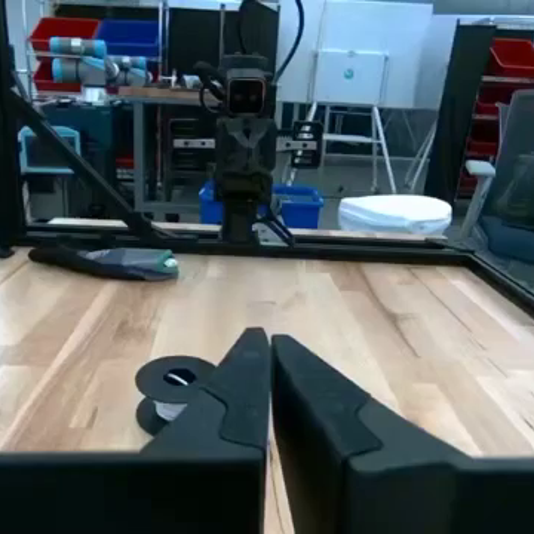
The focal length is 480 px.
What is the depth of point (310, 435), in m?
0.07
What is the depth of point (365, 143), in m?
5.17
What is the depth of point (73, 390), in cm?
40.8
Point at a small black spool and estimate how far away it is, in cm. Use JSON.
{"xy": [171, 376], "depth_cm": 37.5}
